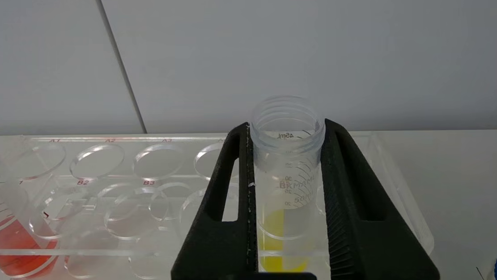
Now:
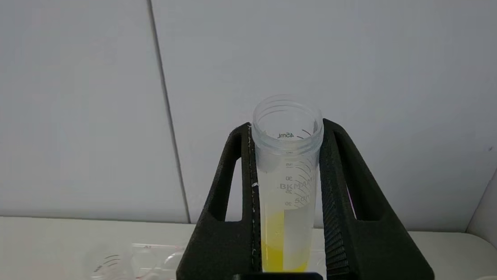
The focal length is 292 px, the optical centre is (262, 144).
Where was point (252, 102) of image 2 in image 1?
out of view
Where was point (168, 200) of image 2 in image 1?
[111, 100]
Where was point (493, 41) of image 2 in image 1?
out of view
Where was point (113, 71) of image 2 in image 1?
out of view
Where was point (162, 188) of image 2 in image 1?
[99, 82]
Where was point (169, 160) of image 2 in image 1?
[99, 36]
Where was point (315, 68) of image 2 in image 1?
out of view
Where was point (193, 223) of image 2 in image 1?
[149, 133]
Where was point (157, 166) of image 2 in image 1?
[84, 47]
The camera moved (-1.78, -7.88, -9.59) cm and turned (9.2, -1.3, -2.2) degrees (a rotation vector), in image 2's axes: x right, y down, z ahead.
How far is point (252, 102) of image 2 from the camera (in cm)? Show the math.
Match in image 1: out of view, so can't triangulate
Estimated depth: about 32.3 cm
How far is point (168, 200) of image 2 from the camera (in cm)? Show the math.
Match in image 1: (111, 100)
Lens distortion: small
Corrected for the turn = (111, 100) rotated by (-9.2, 1.3, 2.2) degrees = (122, 142)
Shift in y = 142 - 200 = -58 px
Pixels from centre = 142 - 144 = -2 px
Depth = (focal length * move down - pixels from centre * move ahead) / shift = (292 * (-7.88) - (-2) * (-9.59)) / (-58) = (-2300.96 - 19.18) / (-58) = -2320.14 / (-58) = 40.0 cm
